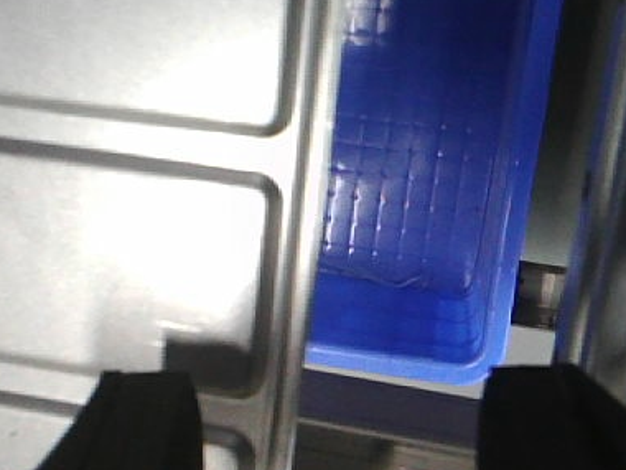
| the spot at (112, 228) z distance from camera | 124 millimeters. |
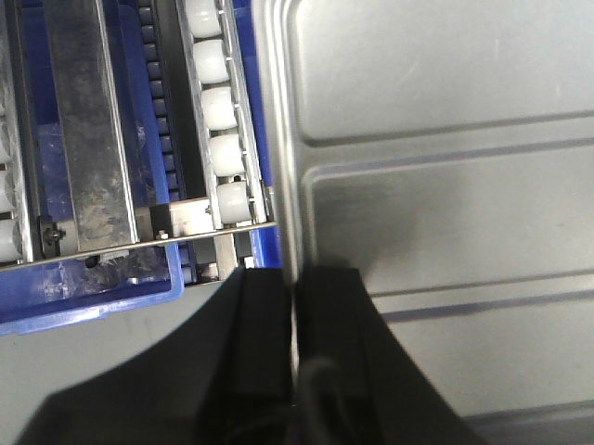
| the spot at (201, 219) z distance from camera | 315 millimeters. |
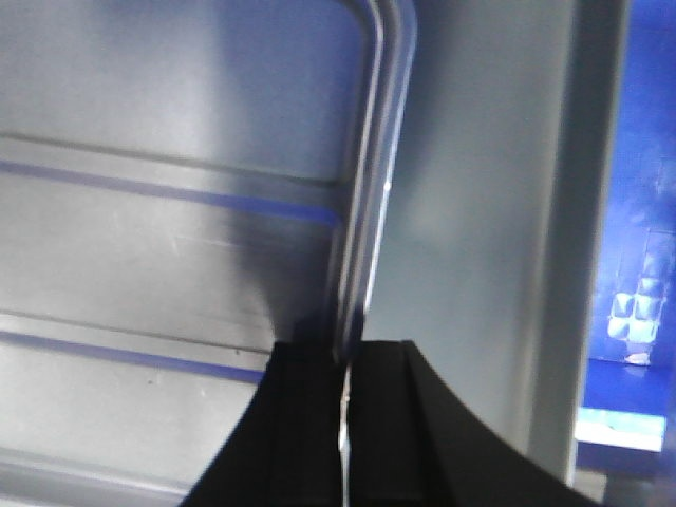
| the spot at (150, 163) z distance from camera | 126 millimeters. |
